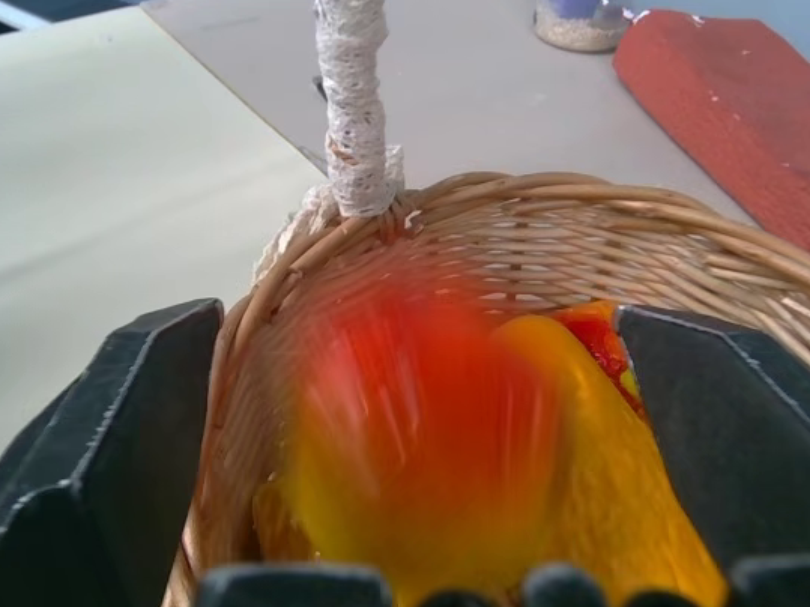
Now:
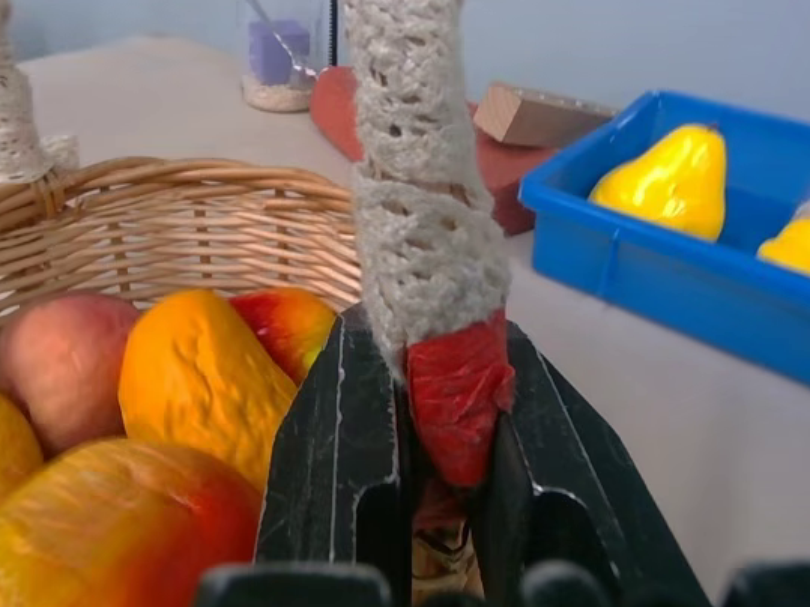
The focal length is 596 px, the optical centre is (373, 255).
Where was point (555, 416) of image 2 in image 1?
on the gripper
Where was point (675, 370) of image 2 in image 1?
out of view
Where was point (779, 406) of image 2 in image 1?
out of view
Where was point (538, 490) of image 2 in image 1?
on the gripper
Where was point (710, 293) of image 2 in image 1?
out of view
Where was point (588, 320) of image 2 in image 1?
out of view
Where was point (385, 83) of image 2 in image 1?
moved
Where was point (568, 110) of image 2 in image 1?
out of view
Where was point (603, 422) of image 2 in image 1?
on the gripper
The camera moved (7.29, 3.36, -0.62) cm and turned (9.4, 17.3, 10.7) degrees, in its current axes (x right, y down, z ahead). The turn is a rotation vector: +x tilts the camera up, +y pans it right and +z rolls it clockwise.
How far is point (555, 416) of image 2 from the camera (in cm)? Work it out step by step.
In image 1: it moves with the camera, so can't triangulate
Estimated depth ≈ 6.4 cm
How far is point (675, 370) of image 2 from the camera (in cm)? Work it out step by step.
In image 1: out of view, so can't triangulate
Estimated depth ≈ 29.3 cm
